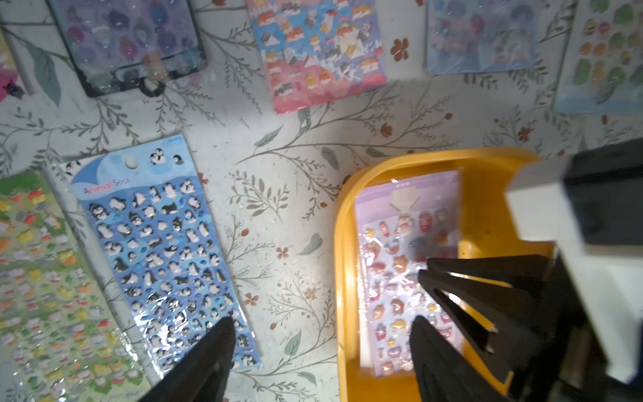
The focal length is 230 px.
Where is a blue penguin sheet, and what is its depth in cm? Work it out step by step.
Position in the image: (137, 187)
Opposite edges: (116, 280), (219, 244)
Span in the image = √((219 - 116)² + (280 - 244)²) = 109 px
Actual span ≈ 9.6 cm
Depth = focal length × actual span / span in the image = 230 × 9.6 / 109 = 20.3 cm
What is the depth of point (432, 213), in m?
0.190
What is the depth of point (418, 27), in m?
0.183
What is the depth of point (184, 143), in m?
0.180
